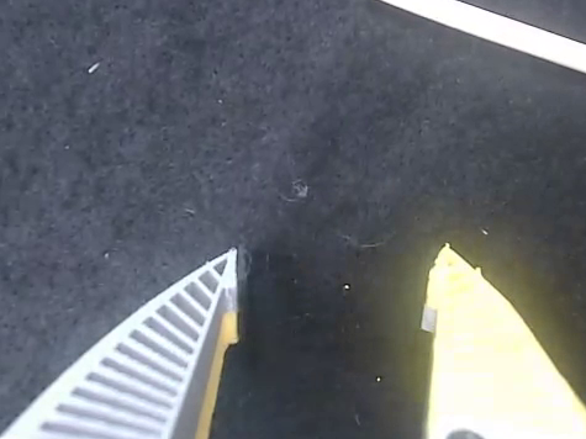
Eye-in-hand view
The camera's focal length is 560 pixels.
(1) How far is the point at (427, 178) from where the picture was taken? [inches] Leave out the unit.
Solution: 4.3
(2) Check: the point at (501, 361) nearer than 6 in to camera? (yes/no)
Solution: yes
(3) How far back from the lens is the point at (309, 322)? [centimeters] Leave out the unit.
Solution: 11.2
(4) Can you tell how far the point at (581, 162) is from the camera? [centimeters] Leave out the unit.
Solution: 10.9
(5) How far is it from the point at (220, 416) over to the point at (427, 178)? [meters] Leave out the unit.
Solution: 0.063
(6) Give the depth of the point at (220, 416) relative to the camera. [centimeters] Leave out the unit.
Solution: 11.3
